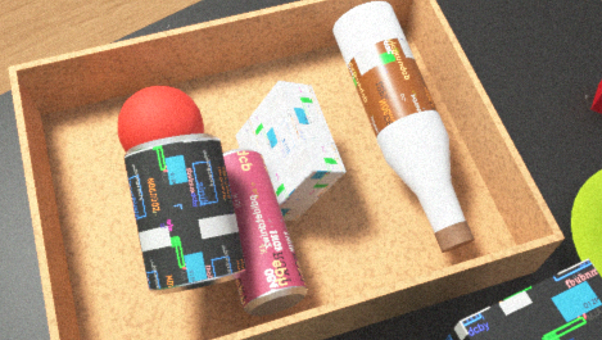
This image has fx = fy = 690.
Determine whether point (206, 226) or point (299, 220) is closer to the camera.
Point (206, 226).

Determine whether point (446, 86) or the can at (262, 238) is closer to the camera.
The can at (262, 238).

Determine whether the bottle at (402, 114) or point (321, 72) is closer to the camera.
The bottle at (402, 114).

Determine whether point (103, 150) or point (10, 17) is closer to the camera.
Point (103, 150).

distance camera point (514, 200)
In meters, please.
About 0.607 metres.

